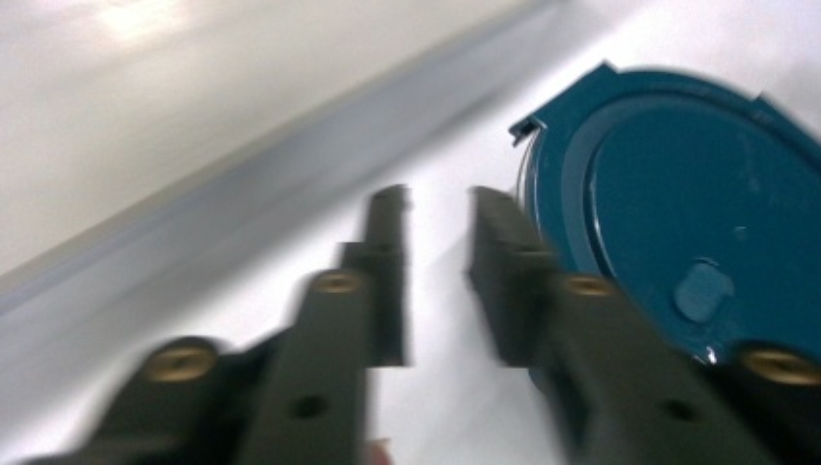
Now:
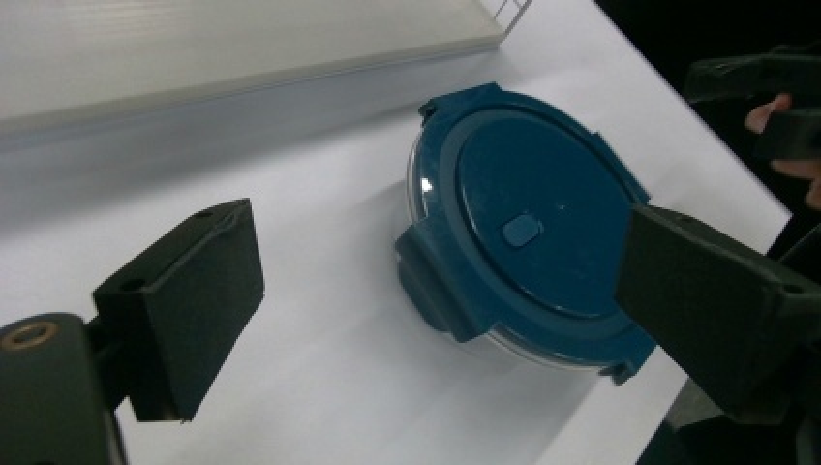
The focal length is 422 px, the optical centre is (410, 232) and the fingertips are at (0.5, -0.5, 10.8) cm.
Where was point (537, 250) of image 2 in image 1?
[729, 318]
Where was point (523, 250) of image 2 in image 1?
[712, 326]
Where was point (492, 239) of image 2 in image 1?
[664, 317]
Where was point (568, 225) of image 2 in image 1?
[758, 260]
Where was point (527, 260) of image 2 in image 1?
[720, 337]
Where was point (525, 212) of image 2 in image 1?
[697, 258]
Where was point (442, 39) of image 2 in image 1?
[500, 2]
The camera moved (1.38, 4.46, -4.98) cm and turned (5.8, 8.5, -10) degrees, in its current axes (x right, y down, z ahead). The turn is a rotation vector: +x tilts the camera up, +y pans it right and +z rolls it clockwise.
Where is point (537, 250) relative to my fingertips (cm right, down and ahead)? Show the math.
Match in image 1: (729, 318)
Lens distortion: small
With the camera's turn undone = (729, 318) rotated by (-5.8, -8.5, 10) degrees = (627, 400)
Shift in y = 400 - 250 = 150 px
Pixels from centre = 400 - 232 = 168 px
Depth = (focal length × move down - pixels from centre × move ahead) / shift = (422 × 4.46 - 168 × (-4.98)) / 150 = (1882.12 - (-836.64)) / 150 = 2718.76 / 150 = 18.1 cm
Right of the camera = (x - centre x) × depth / focal length = (537 - 410) × 18.1 / 422 = 5.4 cm
Down from the camera = (y - centre y) × depth / focal length = (250 - 232) × 18.1 / 422 = 0.8 cm
From the fingertips = (right, down, depth) - fingertips = (5.4, 0.8, 18.1) - (0.5, -0.5, 10.8) = (4.9, 1.3, 7.3) cm
Would closing now pinch that exact spot? no
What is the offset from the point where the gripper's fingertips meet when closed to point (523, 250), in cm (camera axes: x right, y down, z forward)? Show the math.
Match in image 1: (712, 326)
Lens distortion: small
With the camera's turn undone = (712, 326) rotated by (-5.8, -8.5, 10) degrees = (611, 405)
Shift in y = 405 - 250 = 155 px
Pixels from centre = 405 - 232 = 173 px
Depth = (focal length × move down - pixels from centre × move ahead) / shift = (422 × 4.46 - 173 × (-4.98)) / 155 = (1882.12 - (-861.54)) / 155 = 2743.66 / 155 = 17.7 cm
Right of the camera = (x - centre x) × depth / focal length = (523 - 410) × 17.7 / 422 = 4.7 cm
Down from the camera = (y - centre y) × depth / focal length = (250 - 232) × 17.7 / 422 = 0.8 cm
From the fingertips = (right, down, depth) - fingertips = (4.7, 0.8, 17.7) - (0.5, -0.5, 10.8) = (4.2, 1.3, 6.9) cm
Would closing now pinch that exact spot? no
